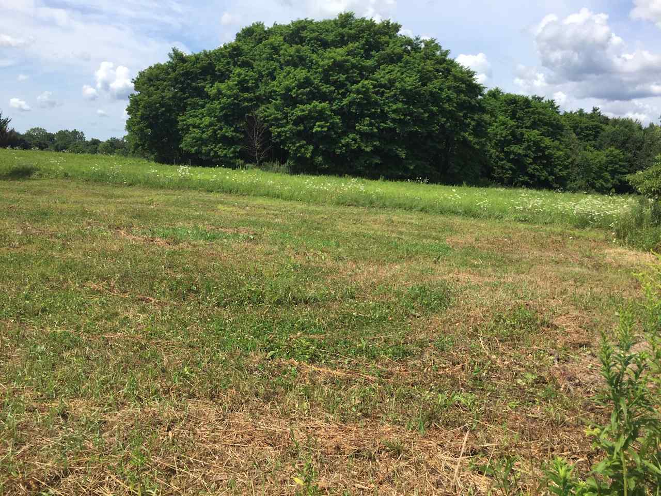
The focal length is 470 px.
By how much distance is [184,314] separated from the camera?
5.00m

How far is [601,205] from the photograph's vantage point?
52.3ft

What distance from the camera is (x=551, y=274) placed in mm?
7746

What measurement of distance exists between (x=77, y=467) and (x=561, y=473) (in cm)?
249

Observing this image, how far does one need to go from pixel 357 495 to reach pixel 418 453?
553 mm

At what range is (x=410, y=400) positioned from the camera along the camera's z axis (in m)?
3.56

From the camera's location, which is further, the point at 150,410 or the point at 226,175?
the point at 226,175

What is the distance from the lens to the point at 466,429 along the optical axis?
127 inches

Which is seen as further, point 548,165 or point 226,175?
point 548,165

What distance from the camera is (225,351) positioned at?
13.8ft

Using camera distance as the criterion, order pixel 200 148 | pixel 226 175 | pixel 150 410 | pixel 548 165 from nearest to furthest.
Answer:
pixel 150 410
pixel 226 175
pixel 200 148
pixel 548 165

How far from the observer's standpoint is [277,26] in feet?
137

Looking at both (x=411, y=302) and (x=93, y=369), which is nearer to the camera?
(x=93, y=369)

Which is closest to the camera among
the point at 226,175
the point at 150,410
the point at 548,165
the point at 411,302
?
the point at 150,410

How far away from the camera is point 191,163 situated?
134 ft

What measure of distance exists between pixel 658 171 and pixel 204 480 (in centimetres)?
1217

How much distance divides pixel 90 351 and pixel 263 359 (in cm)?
148

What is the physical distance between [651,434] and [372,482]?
1.45 metres

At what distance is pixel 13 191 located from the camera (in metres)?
15.3

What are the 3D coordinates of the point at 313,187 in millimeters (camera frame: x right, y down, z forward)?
(-713, -2500, 19422)

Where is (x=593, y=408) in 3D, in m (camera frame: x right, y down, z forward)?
(1.99, 1.21, 3.56)

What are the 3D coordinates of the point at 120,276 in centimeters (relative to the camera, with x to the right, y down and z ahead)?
(-274, 37, 614)

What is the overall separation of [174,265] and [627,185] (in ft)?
213
